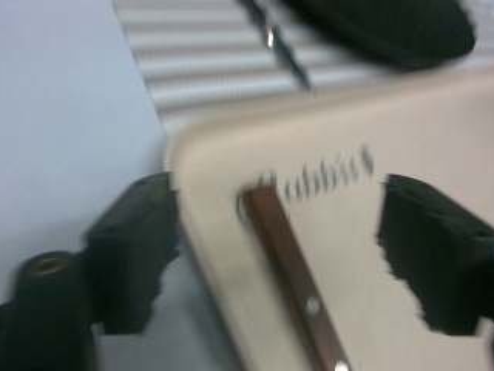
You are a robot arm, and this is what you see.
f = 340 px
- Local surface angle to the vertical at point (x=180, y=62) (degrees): 90 deg
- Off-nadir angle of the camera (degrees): 34 deg
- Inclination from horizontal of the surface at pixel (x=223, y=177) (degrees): 0 deg
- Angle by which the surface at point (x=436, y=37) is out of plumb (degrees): 75 deg
